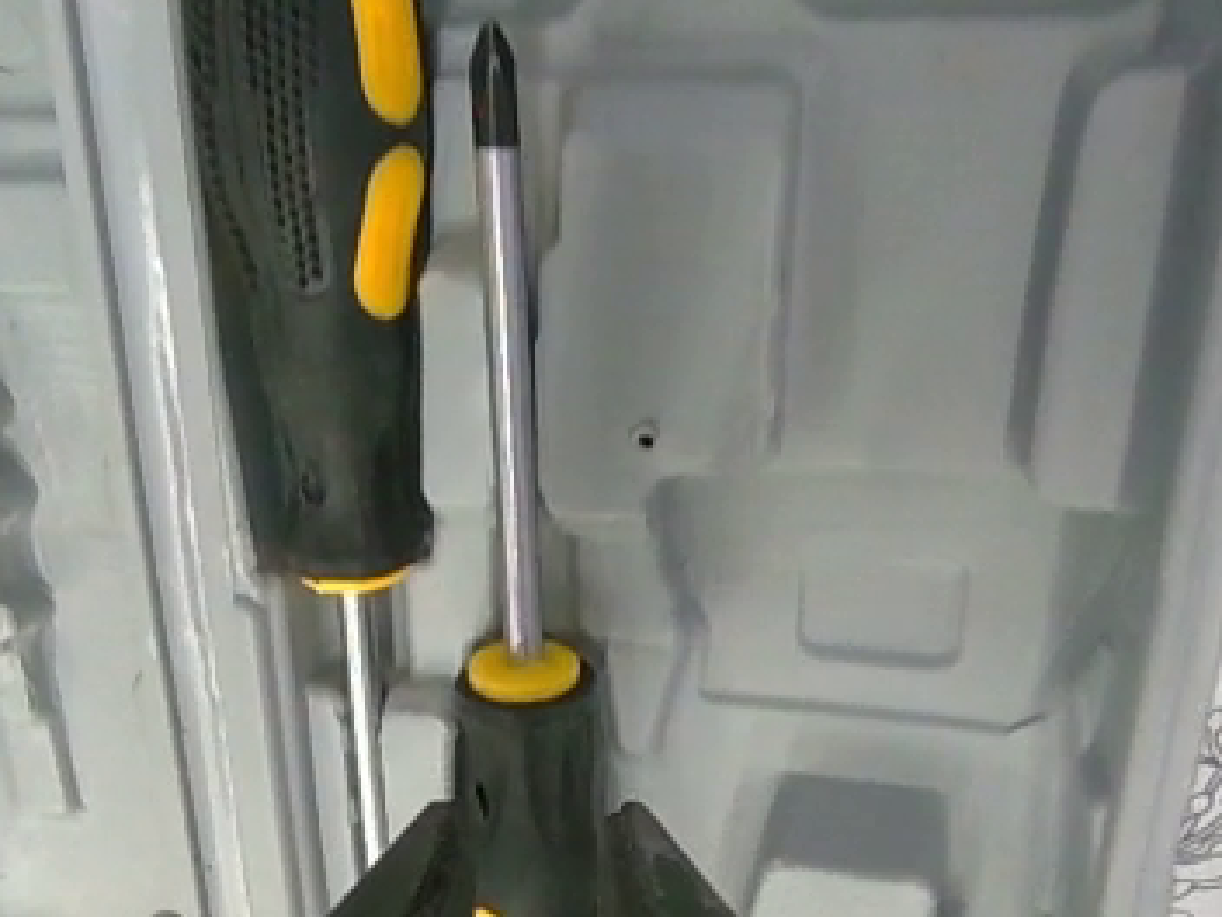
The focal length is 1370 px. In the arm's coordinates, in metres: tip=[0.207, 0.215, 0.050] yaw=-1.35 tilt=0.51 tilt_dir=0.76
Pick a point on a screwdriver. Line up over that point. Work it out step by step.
Screwdriver: pixel (307, 74)
Spot straight below the gripper: (589, 733)
Error right in the picture ≈ -0.030 m
Error up in the picture ≈ 0.075 m
Picture right, in the arm's axes = (cos(yaw), sin(yaw)) = (cos(-1.35), sin(-1.35)) = (0.219, -0.976)
Picture up, in the arm's axes = (-sin(yaw), cos(yaw)) = (0.976, 0.219)
Move = error right × picture right + error up × picture up = -0.030 × (0.219, -0.976) + 0.075 × (0.976, 0.219) = (0.067, 0.046) m
New position = tip + move = (0.207, 0.215) + (0.067, 0.046) = (0.274, 0.261) m
Length of the move = √(0.067² + 0.046²) = 0.081 m
Lined up already (within 0.02 m)? 0.081 ≥ 0.02, so no
